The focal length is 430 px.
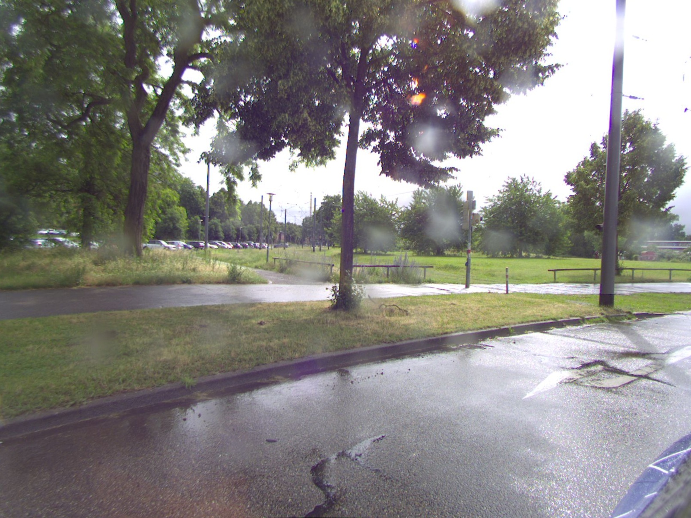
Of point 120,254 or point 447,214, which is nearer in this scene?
point 120,254

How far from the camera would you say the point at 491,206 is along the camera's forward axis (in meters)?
53.3

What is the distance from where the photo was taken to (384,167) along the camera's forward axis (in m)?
10.9

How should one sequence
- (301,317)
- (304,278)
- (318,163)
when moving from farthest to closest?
(304,278), (318,163), (301,317)

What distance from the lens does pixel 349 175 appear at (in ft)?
29.9

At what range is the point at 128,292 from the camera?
10.8m

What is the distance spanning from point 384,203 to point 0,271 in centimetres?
5265

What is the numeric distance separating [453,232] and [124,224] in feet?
151

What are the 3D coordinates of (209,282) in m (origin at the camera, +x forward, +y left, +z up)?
(13.58, 4.41, -0.73)

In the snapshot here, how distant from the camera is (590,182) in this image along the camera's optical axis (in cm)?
2613

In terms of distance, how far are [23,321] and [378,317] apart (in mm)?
6179

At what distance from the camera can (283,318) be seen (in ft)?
26.3

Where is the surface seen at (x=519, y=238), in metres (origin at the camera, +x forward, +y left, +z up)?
(50.22, -19.70, 2.33)

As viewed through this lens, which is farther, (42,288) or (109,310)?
(42,288)

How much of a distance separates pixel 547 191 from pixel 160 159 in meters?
45.4

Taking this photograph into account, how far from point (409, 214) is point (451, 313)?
48.5 m

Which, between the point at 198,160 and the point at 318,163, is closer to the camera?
the point at 198,160

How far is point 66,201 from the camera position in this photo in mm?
23243

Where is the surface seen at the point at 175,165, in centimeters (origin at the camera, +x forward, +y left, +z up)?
(2147, 876, 462)

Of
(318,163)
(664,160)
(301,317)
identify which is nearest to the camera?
(301,317)

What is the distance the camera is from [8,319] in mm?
6898

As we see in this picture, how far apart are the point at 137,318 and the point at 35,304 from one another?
2.94m

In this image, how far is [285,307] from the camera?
9092mm
